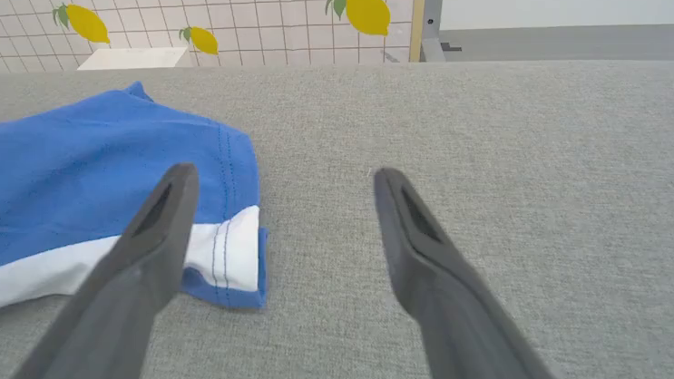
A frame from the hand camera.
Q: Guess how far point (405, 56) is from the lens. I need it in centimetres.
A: 86.8 centimetres
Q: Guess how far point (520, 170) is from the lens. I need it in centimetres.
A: 26.1 centimetres
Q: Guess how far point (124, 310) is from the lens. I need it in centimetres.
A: 6.9 centimetres
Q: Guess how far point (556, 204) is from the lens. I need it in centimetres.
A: 24.2 centimetres
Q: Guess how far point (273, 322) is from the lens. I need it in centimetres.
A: 19.5 centimetres
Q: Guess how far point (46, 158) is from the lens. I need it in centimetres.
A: 19.5 centimetres
